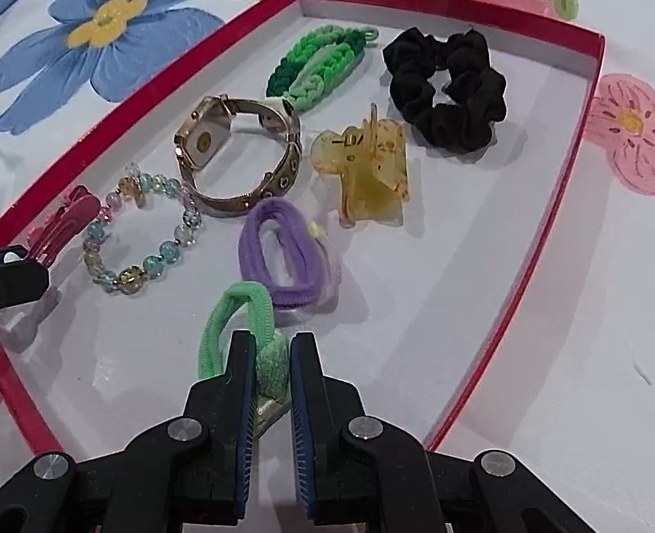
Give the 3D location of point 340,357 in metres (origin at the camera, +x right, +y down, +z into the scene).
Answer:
(0.005, 0.030, 0.142)

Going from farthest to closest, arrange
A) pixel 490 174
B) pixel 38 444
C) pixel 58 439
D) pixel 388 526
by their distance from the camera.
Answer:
pixel 490 174 > pixel 58 439 > pixel 38 444 > pixel 388 526

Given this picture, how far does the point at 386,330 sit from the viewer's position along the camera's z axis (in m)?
0.145

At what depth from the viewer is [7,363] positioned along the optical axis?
0.147m

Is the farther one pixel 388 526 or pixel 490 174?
pixel 490 174

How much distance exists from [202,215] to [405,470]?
146 millimetres

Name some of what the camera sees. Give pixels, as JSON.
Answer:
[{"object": "green hair tie", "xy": [234, 327]}]

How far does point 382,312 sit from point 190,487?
9.4 cm

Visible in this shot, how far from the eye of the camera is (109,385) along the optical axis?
0.149 meters

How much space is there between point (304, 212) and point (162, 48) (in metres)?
0.193

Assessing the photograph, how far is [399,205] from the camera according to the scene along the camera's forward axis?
16.7 cm

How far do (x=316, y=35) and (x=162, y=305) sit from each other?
173mm

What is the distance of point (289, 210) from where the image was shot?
160 mm

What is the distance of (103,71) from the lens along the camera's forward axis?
26.7cm

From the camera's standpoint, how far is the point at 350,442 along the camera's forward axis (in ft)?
0.257

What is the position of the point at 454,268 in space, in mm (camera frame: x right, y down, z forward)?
(46, 1, 152)

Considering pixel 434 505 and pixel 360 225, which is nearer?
pixel 434 505

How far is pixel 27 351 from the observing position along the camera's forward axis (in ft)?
0.527
